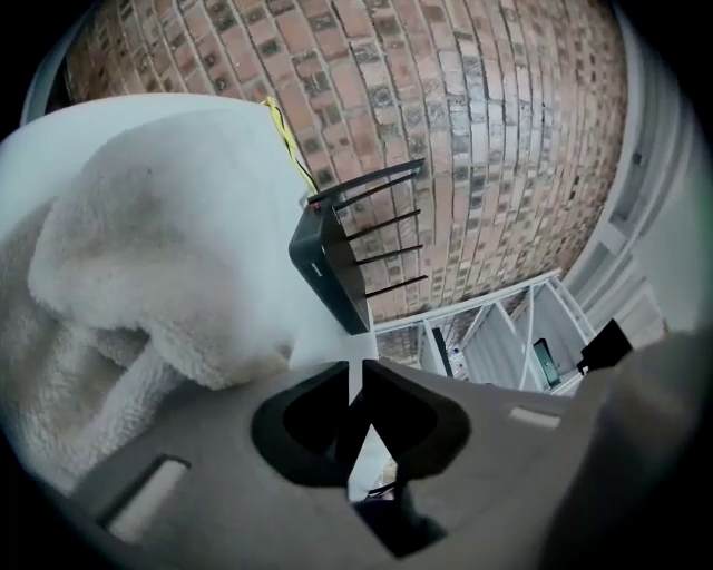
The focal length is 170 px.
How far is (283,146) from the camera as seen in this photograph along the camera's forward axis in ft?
0.784

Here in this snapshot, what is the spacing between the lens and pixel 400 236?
0.523 metres

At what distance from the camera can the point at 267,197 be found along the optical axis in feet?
0.573

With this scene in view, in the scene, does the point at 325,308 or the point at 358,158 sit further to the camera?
the point at 358,158

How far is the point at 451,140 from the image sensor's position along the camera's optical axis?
1.031 feet

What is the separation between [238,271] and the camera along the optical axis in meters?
0.114

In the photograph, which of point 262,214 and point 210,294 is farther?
point 262,214

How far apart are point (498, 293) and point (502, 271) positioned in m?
0.134

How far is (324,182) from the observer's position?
38.4 centimetres

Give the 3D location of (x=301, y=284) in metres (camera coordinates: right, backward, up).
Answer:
(-0.070, -0.211, -0.005)

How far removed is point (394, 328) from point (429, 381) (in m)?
0.825

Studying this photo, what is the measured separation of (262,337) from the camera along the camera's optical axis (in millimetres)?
122

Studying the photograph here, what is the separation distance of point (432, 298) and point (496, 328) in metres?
0.489

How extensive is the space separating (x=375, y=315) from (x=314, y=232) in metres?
0.726

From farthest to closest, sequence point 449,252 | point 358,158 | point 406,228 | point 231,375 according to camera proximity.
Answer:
1. point 449,252
2. point 406,228
3. point 358,158
4. point 231,375

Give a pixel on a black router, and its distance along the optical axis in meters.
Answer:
[328, 273], 0.215 meters

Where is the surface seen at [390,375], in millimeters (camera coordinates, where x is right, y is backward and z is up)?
(18, -79, -50)

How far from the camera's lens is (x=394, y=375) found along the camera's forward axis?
0.256 feet

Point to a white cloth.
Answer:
[146,246]
